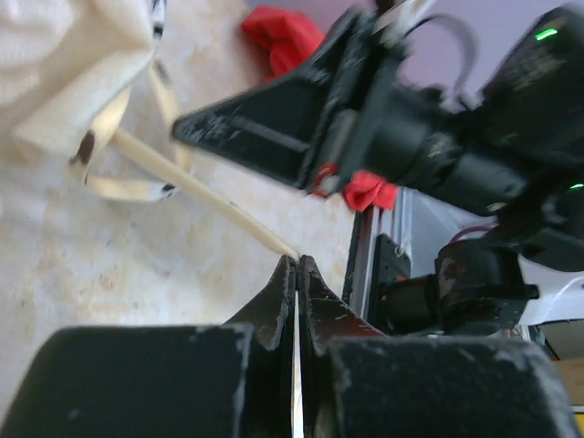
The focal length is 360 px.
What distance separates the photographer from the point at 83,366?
0.032m

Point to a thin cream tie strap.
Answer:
[192, 182]

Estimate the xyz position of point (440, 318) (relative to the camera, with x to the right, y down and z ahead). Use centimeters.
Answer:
(14.2, 9.7, 35.0)

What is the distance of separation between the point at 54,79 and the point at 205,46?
252 mm

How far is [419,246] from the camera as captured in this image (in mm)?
550

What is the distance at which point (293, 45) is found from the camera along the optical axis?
1.221 feet

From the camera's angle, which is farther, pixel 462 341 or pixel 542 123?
pixel 542 123

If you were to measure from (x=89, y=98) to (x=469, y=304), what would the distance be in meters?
0.324

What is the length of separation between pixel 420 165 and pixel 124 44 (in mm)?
161

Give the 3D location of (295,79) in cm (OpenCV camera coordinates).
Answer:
(-0.1, -7.6, 19.4)

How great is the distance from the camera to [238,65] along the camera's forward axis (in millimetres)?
389

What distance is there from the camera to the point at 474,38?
1.552ft

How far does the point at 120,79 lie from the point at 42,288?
12.7cm

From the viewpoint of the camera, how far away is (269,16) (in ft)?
1.236

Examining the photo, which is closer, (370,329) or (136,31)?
(370,329)

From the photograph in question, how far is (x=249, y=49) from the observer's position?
0.413 metres

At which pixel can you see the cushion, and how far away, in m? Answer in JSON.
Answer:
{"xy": [64, 74], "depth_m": 0.143}

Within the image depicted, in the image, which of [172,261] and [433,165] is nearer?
[433,165]

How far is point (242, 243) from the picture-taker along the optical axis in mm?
309
